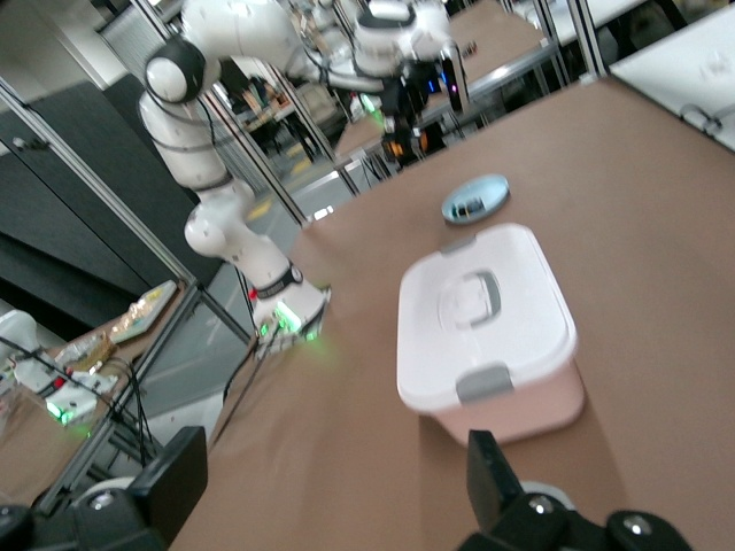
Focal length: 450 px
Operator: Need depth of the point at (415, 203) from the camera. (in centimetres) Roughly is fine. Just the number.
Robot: 139
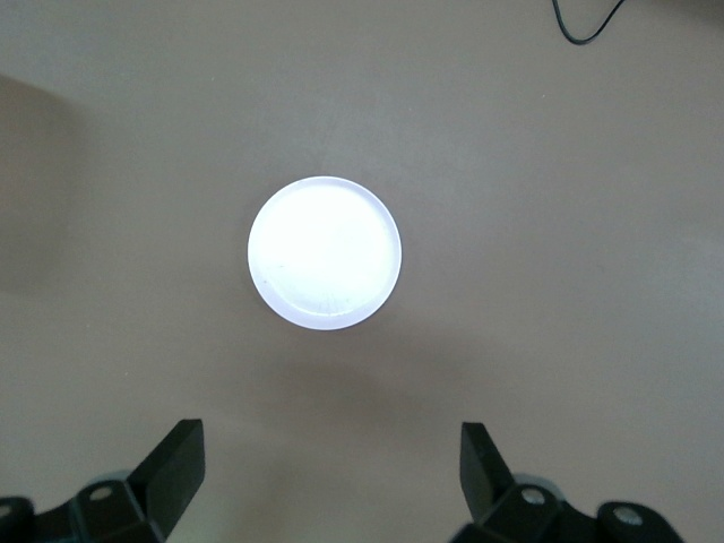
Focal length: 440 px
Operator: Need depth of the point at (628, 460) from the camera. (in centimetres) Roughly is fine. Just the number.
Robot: 57
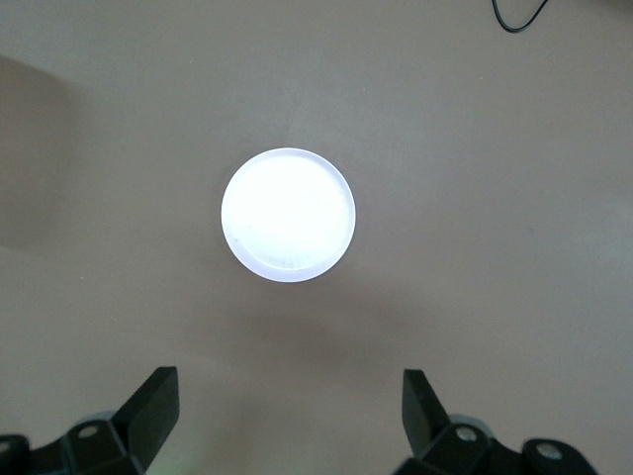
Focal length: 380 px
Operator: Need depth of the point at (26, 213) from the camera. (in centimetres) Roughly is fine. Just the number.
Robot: 55
